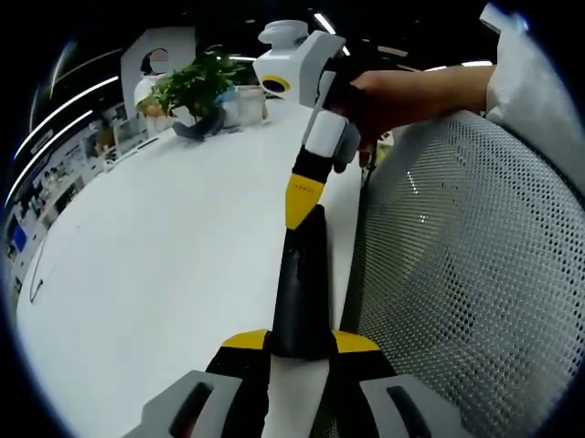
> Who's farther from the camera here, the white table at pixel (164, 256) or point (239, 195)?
point (239, 195)
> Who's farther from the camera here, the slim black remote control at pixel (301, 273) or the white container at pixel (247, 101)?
the white container
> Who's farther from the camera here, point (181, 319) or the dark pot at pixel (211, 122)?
the dark pot at pixel (211, 122)
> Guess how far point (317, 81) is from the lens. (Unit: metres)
roughly 0.127 m
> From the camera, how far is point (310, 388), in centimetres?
roughly 9.6 cm
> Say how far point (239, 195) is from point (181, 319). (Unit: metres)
roughly 0.175 m
